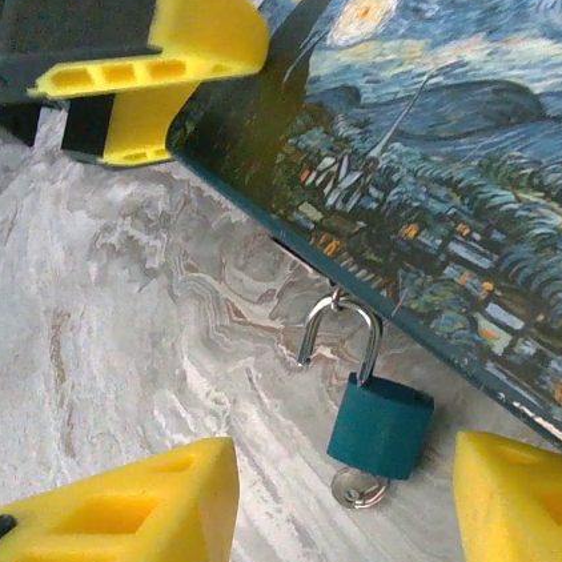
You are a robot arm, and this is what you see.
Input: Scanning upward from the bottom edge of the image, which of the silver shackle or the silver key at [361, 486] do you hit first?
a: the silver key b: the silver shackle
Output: a
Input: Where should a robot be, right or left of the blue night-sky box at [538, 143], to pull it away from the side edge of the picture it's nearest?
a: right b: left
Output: b
